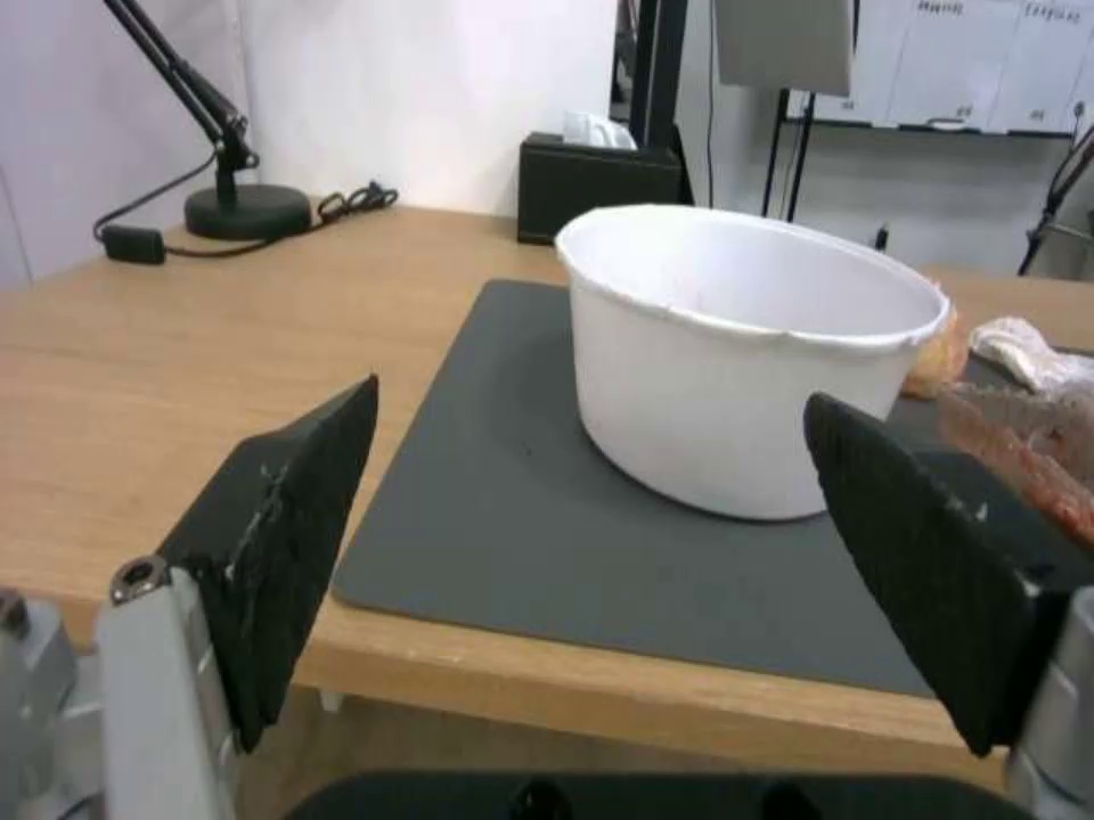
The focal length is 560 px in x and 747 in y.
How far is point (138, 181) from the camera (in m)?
0.841
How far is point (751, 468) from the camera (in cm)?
30.0
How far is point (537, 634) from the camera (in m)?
0.257
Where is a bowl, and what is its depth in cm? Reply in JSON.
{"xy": [724, 383], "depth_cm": 28.1}
